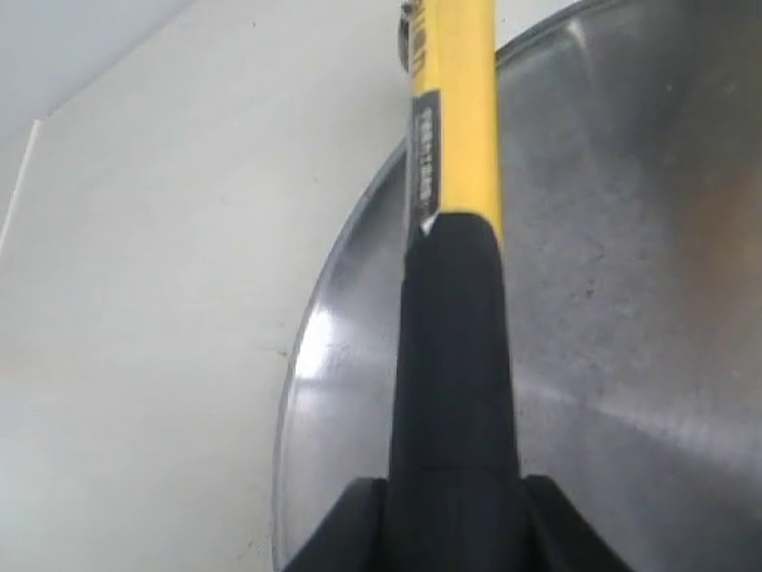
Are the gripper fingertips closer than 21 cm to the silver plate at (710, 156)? Yes.
